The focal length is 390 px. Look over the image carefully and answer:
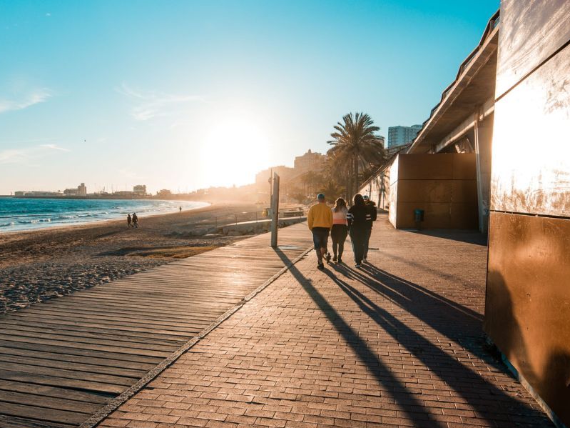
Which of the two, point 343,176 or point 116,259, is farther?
point 343,176

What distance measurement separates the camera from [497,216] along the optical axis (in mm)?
4146

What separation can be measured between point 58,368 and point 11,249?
21.9 m

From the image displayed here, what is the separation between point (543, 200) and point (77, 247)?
22543mm

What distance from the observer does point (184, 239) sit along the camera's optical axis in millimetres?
21778

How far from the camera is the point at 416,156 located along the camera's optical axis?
65.7 feet

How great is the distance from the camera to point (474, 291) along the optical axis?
7256mm

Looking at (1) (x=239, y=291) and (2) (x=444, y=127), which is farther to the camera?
(2) (x=444, y=127)

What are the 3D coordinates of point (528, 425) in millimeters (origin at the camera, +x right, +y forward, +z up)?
(1792, 2940, -1565)

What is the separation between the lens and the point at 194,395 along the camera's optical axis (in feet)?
10.8

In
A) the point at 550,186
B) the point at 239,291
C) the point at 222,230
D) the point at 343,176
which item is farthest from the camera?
the point at 343,176

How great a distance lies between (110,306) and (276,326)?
287 centimetres

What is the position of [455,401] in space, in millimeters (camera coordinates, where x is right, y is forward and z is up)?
(1418, 3308, -1571)

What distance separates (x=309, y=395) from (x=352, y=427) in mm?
555

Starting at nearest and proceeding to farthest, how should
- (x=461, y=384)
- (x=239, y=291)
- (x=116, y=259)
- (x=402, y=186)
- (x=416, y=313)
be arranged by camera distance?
(x=461, y=384) < (x=416, y=313) < (x=239, y=291) < (x=116, y=259) < (x=402, y=186)

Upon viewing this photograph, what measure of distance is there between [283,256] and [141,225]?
30728 mm

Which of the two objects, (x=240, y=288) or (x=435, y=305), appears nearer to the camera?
(x=435, y=305)

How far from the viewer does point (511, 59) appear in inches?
159

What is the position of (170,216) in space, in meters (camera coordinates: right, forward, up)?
(-16.49, 55.36, -0.41)

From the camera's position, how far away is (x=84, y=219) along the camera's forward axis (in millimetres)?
55678

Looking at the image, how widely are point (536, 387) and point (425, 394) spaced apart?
83 cm

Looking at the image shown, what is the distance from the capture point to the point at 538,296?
3.15 metres

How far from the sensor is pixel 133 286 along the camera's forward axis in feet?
24.7
